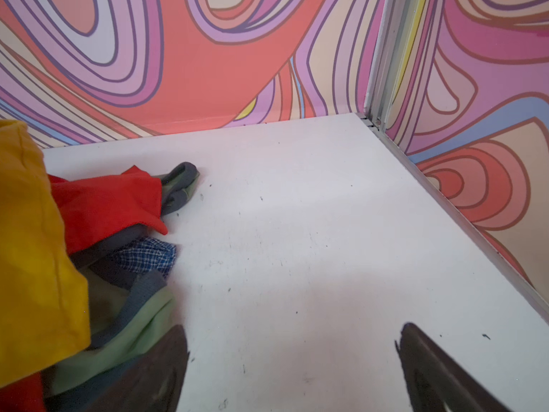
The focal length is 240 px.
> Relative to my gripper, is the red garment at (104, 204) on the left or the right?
left
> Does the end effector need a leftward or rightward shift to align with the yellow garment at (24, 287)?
left
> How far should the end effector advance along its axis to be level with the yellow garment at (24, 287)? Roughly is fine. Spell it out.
thirty-two millimetres
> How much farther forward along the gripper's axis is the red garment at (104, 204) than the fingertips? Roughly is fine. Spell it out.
one hundred twenty-two millimetres
